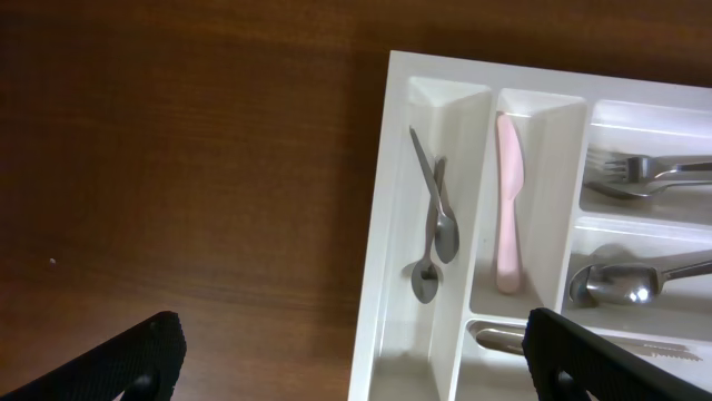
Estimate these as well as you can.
> Tell me the distance between the camera and the spot at pixel 330,199. No need to be exact. Write numbers in words.
Thirty-six centimetres.
> What is the distance between the camera and the spot at pixel 329,31? No need to be exact. Write numbers in words.
Thirty-five centimetres.
> what is distance of the spot at pixel 561,364 to the camera
No need to be exact. Write numbers in words.
Eight centimetres.
> Tell me how far into the scene the spot at pixel 56,49 sits, measured from the camera. No need to be exact. Write numbers in words.
Thirty-six centimetres.
> What's the range from the camera to the spot at pixel 131,91? No need to be exact. Write numbers in words.
Thirty-six centimetres.
> Please estimate how far the spot at pixel 317,120 lies from the spot at pixel 330,199. No need to be exact. Write numbers in words.
Eight centimetres.
